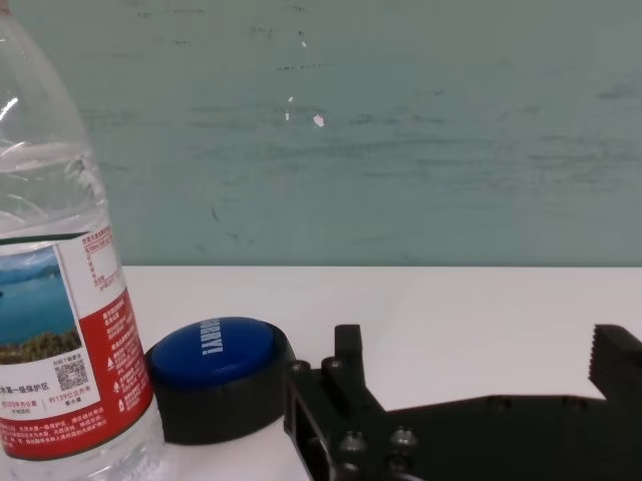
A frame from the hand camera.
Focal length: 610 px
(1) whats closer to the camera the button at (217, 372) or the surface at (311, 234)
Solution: The button at (217, 372), by the look of it.
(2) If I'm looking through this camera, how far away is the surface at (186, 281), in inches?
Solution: 20.6 inches from the camera.
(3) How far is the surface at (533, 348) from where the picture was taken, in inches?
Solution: About 14.0 inches from the camera.
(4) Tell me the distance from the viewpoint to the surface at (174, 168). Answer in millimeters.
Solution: Approximately 532 millimeters.
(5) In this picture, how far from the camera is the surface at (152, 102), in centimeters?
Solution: Roughly 51.6 centimeters from the viewpoint.
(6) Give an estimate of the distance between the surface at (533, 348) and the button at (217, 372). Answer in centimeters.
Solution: My estimate is 18.4 centimeters.
